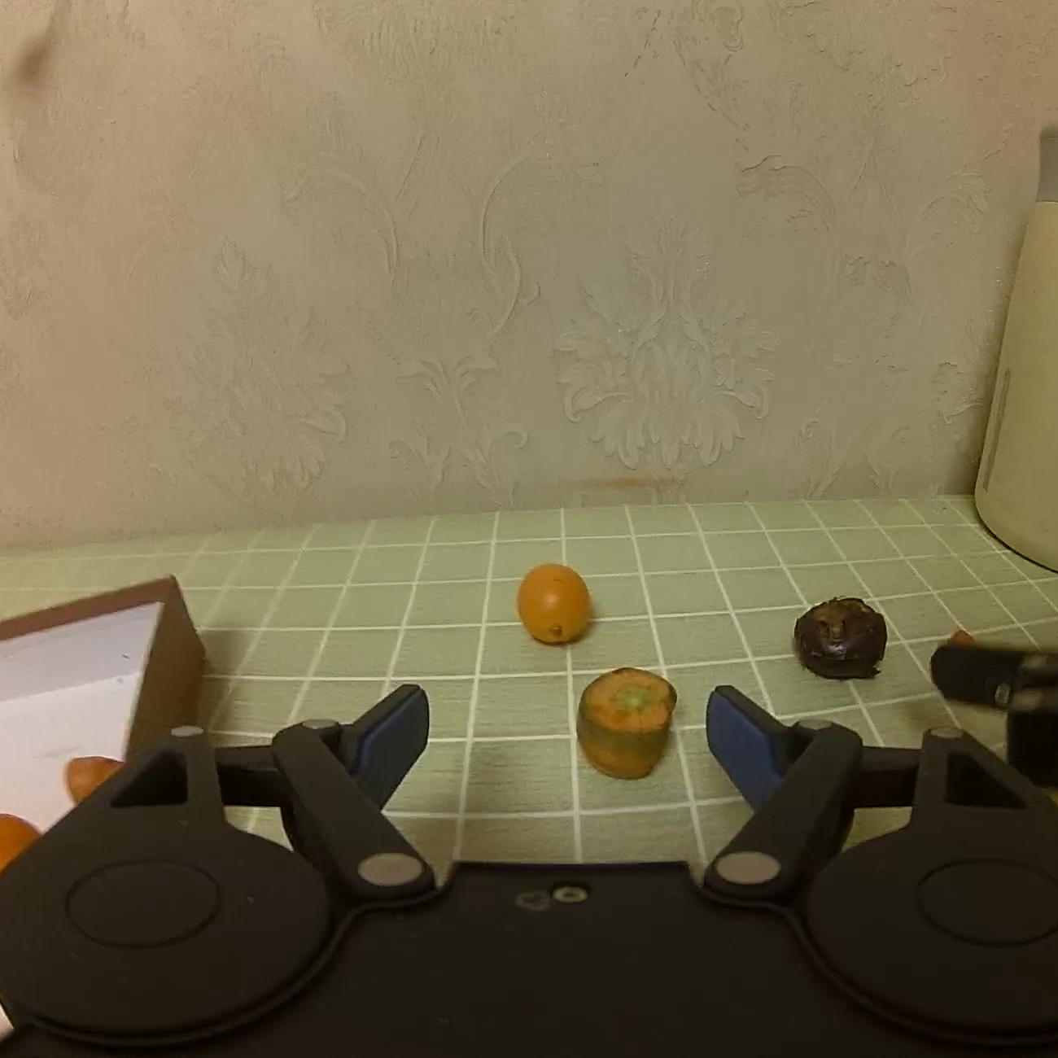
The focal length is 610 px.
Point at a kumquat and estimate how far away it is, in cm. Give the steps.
Position in the image: (554, 605)
Edge pixels: (542, 564), (566, 645)
Size in pixels = √((566 - 542)² + (645 - 564)²) = 84 px
Real size ≈ 3.5 cm
Distance = focal length · real size / size in pixels = 610 · 3.5 / 84 = 25.4 cm
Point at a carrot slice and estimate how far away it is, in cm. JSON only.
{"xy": [627, 733], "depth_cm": 18.5}
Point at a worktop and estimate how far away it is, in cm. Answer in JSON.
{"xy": [749, 554], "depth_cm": 31.4}
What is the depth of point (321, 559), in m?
0.32
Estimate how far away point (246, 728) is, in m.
0.21
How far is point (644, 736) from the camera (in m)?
0.18
